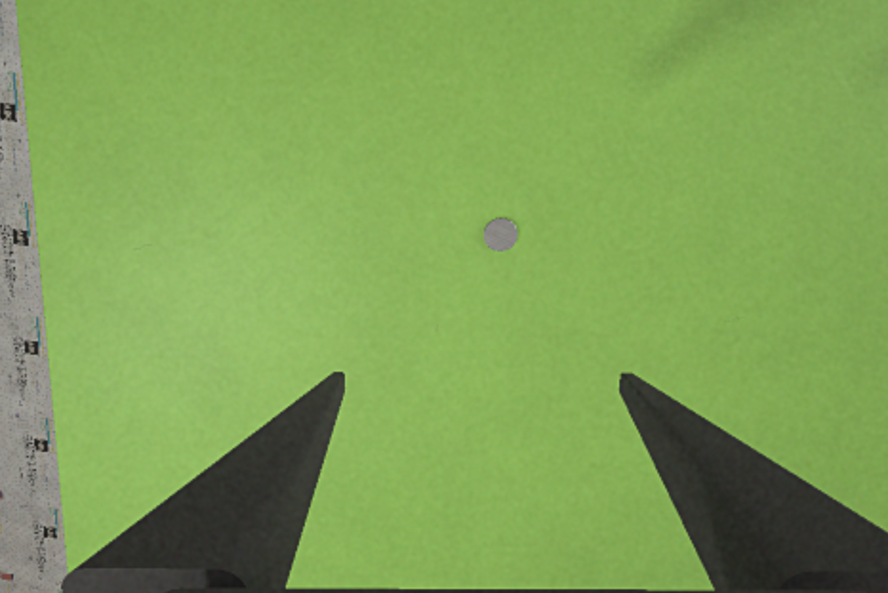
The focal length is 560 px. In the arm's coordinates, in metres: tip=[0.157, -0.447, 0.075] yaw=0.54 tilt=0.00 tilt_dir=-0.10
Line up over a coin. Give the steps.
Coin: at (500, 235)
Spot straight below the gripper: (466, 244)
Offset right in the image ≈ 0.019 m
Offset up in the image ≈ 0.006 m
Image right, in the arm's axes = (cos(yaw), sin(yaw)) = (cos(0.54), sin(0.54)) = (0.858, 0.514)
Image up, in the arm's axes = (-sin(yaw), cos(yaw)) = (-0.514, 0.858)
Move = offset right × image right + offset up × image up = 0.019 × (0.858, 0.514) + 0.006 × (-0.514, 0.858) = (0.013, 0.015) m
New position = tip + move = (0.157, -0.447) + (0.013, 0.015) = (0.170, -0.432) m
Length of the move = √(0.013² + 0.015²) = 0.01985 m
Lined up already (within 0.02 m)? 0.01985 < 0.02, so yes
